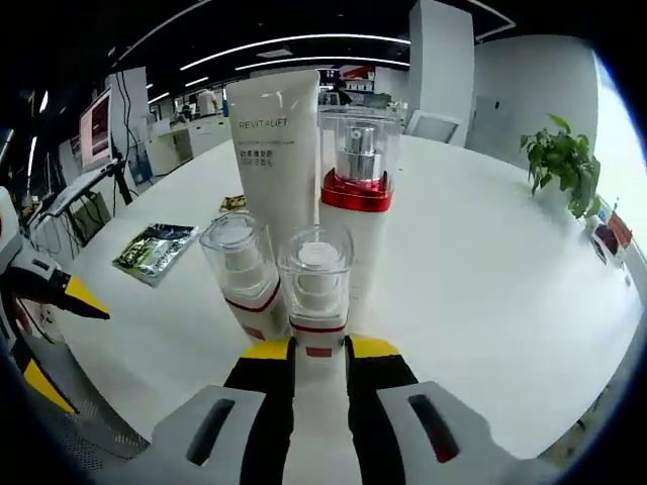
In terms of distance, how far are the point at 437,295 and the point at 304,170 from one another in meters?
0.190

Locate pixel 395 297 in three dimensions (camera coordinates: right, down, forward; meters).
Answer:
(0.077, 0.055, 0.205)

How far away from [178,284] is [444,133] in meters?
1.432

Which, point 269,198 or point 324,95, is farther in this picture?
point 324,95

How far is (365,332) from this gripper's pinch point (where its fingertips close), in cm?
6.3

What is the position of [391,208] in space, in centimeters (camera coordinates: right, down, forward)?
(11.9, -5.9, 34.0)

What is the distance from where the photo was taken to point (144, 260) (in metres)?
0.245

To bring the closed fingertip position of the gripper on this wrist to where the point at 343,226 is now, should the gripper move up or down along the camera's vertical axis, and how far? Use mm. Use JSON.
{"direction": "up", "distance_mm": 64}

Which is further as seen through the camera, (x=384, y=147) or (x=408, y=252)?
(x=408, y=252)

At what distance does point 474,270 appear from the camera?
0.743 feet

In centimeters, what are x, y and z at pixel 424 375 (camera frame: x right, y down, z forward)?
(8.7, 11.1, 13.9)

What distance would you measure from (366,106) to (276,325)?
3967 mm

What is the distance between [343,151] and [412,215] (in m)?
0.265

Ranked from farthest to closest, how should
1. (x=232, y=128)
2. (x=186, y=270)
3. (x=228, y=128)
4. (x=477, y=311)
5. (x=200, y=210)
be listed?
(x=228, y=128) → (x=200, y=210) → (x=186, y=270) → (x=477, y=311) → (x=232, y=128)

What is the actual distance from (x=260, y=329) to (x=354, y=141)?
11.7 cm

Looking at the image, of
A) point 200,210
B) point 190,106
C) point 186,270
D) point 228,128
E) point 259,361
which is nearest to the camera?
point 259,361

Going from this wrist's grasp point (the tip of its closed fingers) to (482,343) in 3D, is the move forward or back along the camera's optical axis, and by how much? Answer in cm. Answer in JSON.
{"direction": "forward", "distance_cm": 2.3}

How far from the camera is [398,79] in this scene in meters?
4.274

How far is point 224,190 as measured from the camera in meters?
0.414

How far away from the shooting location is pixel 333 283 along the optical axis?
81mm

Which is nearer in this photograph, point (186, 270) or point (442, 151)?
point (186, 270)

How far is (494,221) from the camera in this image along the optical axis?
31.7 centimetres

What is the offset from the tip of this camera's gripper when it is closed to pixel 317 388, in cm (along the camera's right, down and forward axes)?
(-1.3, 5.7, 1.1)

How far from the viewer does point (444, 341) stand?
0.161 meters

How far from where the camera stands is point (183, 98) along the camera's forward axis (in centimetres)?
372.8

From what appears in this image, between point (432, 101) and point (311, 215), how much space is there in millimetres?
2823

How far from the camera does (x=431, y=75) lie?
168.6cm
